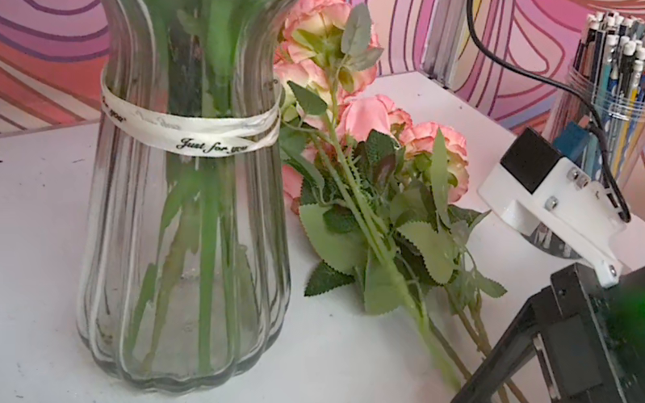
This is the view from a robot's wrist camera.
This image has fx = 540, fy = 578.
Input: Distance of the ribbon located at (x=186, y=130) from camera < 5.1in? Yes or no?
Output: No.
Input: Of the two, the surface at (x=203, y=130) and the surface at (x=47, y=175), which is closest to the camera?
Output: The surface at (x=203, y=130).
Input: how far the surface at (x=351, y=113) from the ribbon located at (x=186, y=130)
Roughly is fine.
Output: 7in.
